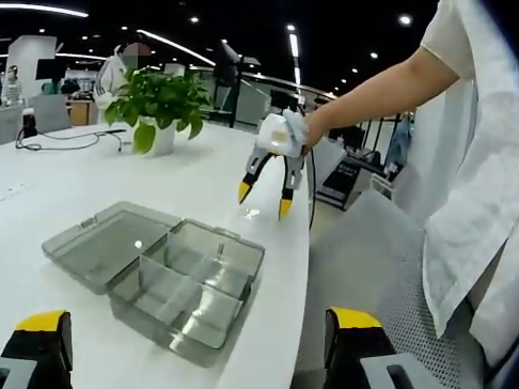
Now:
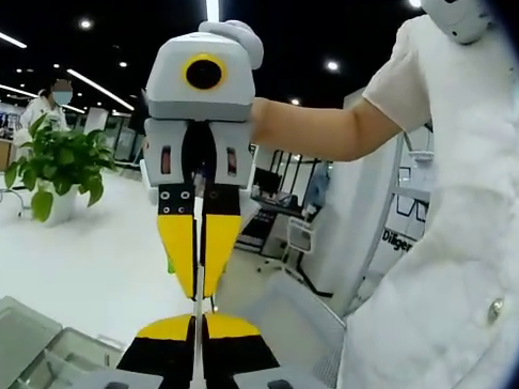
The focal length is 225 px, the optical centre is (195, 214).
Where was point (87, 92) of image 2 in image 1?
[160, 49]
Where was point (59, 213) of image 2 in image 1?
[159, 147]
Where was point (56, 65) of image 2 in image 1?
[124, 28]
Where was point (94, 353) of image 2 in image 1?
[210, 244]
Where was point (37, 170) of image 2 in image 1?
[138, 107]
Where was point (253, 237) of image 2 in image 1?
[335, 190]
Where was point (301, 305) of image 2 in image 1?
[389, 213]
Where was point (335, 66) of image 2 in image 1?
[408, 20]
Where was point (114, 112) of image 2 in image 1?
[191, 66]
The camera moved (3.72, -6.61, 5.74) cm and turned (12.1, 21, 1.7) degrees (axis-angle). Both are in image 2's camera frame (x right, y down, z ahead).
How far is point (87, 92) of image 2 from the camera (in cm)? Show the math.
In image 1: (160, 49)
Lens distortion: too large to triangulate
Estimated depth: about 438.9 cm
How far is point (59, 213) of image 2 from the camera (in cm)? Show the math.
In image 1: (159, 147)
Lens distortion: too large to triangulate
Estimated depth: about 57.5 cm
